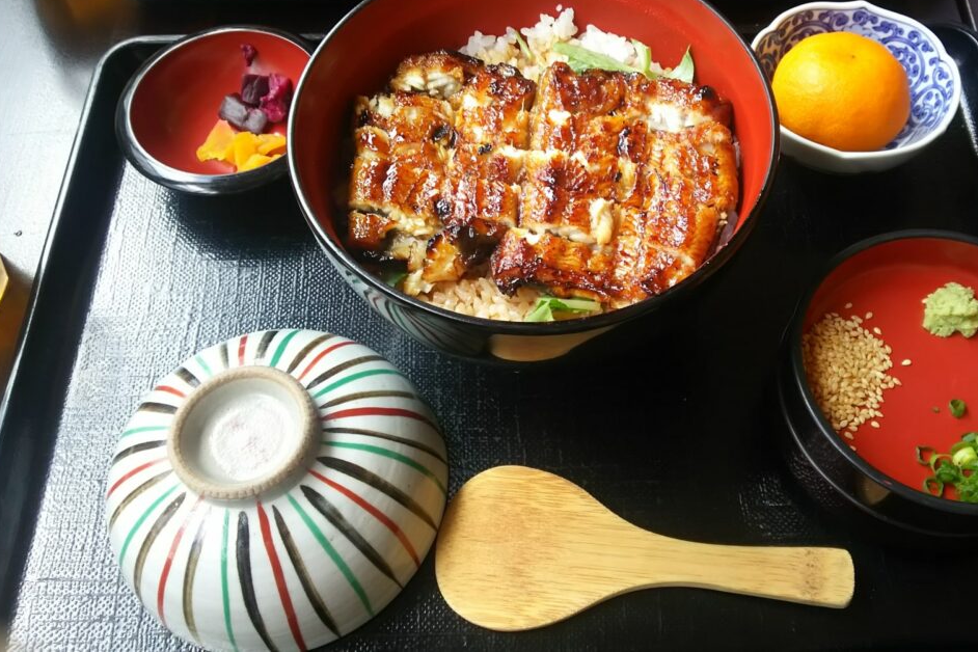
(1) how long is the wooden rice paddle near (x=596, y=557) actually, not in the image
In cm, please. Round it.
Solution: 16 centimetres
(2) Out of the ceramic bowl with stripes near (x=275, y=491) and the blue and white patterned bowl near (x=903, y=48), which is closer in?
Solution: the ceramic bowl with stripes
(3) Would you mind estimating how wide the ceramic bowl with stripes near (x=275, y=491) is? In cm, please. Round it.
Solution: 12 centimetres
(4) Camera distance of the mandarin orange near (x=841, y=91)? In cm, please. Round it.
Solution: 44 centimetres
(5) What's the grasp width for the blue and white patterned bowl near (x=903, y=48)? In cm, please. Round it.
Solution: 10 centimetres
